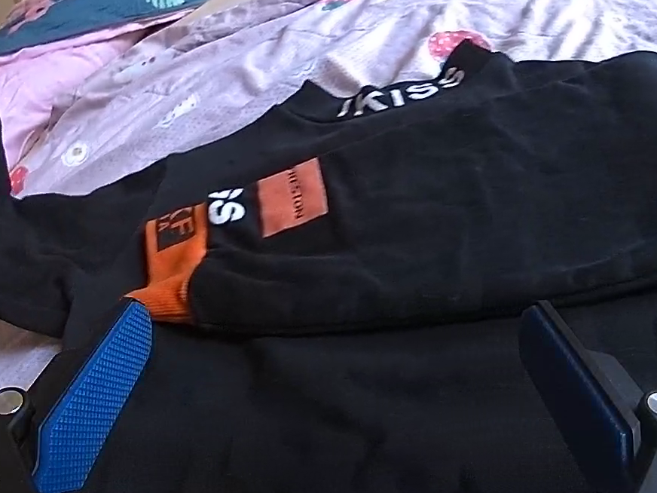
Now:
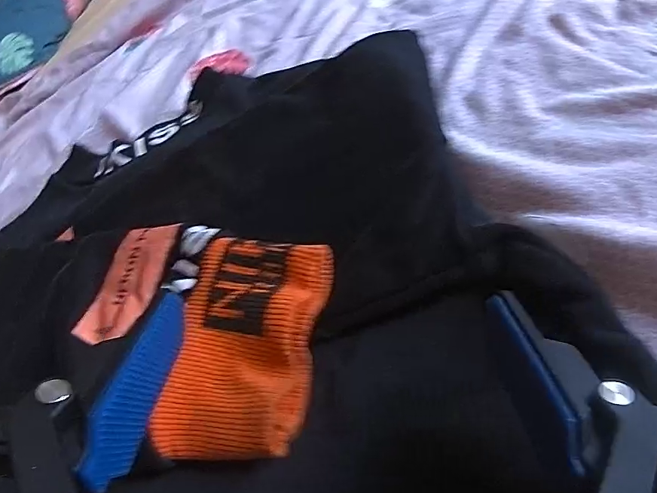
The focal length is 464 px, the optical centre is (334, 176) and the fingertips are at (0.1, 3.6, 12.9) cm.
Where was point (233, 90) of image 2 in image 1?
[502, 66]
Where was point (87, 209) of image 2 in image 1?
[338, 144]
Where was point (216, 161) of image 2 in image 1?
[507, 126]
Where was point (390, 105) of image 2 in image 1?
out of view
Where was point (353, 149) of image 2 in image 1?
[649, 142]
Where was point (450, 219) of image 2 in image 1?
out of view
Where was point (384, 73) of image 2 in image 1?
out of view
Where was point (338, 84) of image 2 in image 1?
[624, 86]
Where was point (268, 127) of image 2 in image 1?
[558, 107]
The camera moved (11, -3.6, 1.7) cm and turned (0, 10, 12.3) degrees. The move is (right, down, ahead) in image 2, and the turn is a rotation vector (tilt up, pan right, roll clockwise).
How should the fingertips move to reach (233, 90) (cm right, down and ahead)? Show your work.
Match in image 1: (502, 66)
Lens distortion: too large to triangulate
Estimated depth ~ 29.9 cm
Right of the camera ~ -6.7 cm
Down from the camera ~ -5.8 cm
Offset = (right, down, depth) - fingertips = (-6.7, -5.8, 29.9) - (0.1, 3.6, 12.9) = (-6.8, -9.4, 17.0) cm
Between the fingers? no
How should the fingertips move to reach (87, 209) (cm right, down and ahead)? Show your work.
Match in image 1: (338, 144)
Lens distortion: too large to triangulate
Estimated depth ~ 27.1 cm
Right of the camera ~ -16.1 cm
Down from the camera ~ 2.1 cm
Offset = (right, down, depth) - fingertips = (-16.1, 2.1, 27.1) - (0.1, 3.6, 12.9) = (-16.2, -1.5, 14.2) cm
Between the fingers? no
